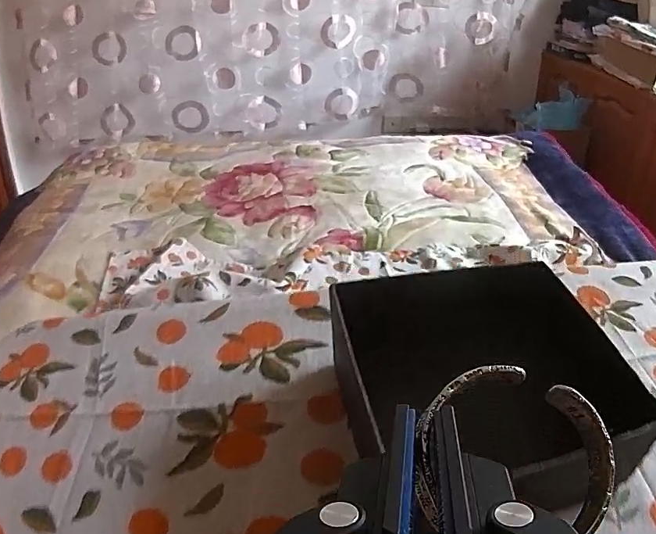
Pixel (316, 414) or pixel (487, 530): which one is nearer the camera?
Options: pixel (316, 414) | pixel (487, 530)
pixel (487, 530)
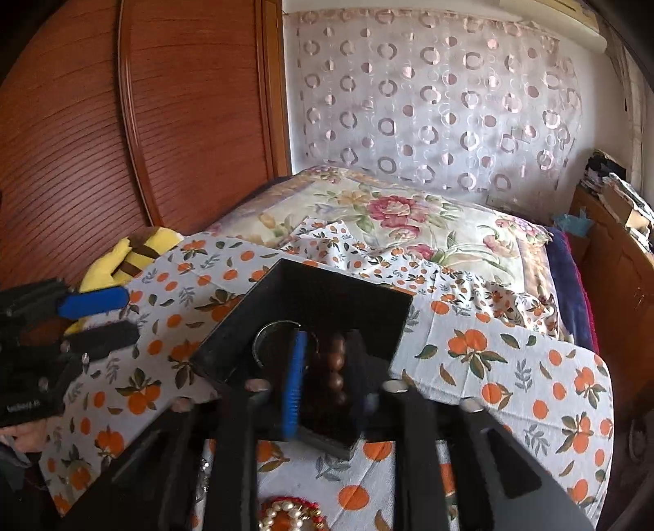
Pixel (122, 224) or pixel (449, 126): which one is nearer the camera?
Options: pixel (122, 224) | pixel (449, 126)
pixel (122, 224)
